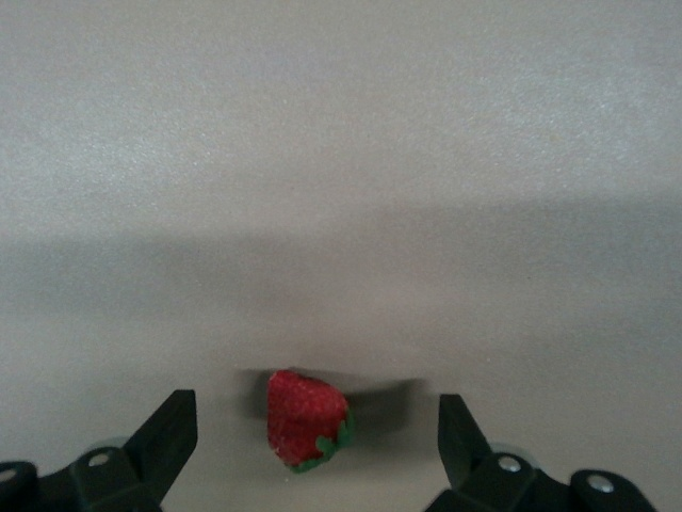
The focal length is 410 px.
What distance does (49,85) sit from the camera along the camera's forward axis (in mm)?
148

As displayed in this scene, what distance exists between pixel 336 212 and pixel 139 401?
0.364 ft

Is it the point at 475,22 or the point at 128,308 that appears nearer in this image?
the point at 475,22

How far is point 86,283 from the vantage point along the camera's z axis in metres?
0.160

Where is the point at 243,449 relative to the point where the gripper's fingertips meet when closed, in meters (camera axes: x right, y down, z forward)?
(-0.031, 0.015, 0.004)

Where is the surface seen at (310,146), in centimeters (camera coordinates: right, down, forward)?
(-1.2, -4.1, 14.8)

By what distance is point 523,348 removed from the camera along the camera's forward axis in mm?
157

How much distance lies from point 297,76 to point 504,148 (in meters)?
0.077

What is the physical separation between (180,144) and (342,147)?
5.9cm

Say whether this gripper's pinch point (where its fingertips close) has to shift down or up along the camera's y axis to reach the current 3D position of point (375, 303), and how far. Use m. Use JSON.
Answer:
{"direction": "up", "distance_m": 0.046}

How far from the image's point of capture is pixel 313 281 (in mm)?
156

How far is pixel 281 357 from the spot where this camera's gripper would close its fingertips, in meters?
0.028

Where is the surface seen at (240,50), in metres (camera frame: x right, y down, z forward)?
(-0.036, -0.073, 0.144)

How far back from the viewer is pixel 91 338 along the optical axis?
163mm

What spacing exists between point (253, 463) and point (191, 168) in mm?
120

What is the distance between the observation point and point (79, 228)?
15.7 cm

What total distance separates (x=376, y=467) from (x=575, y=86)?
0.161m

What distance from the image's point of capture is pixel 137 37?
0.144 meters

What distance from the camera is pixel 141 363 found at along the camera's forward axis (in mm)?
164

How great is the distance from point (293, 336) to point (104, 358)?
0.077 metres

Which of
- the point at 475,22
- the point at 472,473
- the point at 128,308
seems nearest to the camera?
the point at 472,473

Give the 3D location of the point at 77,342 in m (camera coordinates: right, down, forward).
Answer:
(-0.107, 0.033, 0.164)

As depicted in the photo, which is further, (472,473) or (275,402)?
(275,402)

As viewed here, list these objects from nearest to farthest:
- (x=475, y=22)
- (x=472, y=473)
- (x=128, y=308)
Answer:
(x=472, y=473) → (x=475, y=22) → (x=128, y=308)

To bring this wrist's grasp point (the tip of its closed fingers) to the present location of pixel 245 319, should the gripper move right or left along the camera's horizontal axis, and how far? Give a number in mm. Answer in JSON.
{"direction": "left", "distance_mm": 28}

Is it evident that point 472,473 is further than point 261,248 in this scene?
No

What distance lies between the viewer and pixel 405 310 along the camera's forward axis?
0.156 metres
